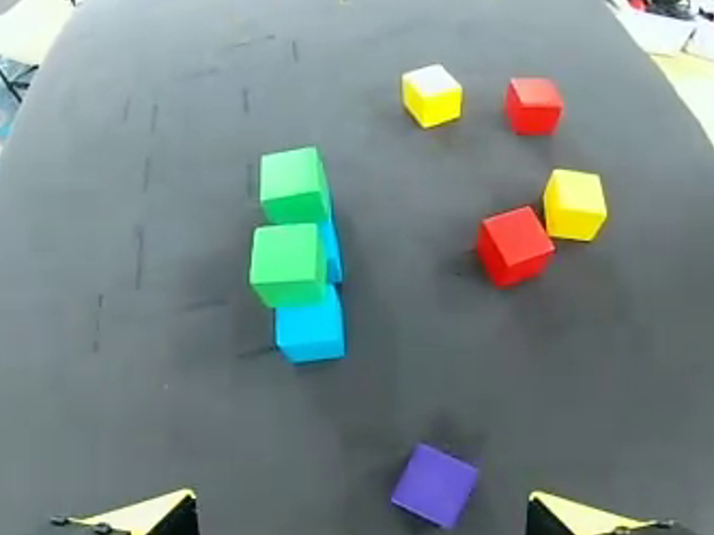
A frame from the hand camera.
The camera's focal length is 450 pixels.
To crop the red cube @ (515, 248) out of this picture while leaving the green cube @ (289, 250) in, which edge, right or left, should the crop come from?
right
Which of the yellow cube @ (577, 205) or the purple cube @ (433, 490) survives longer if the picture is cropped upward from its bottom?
the yellow cube
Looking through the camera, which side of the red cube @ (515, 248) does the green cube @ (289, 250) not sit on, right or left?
right
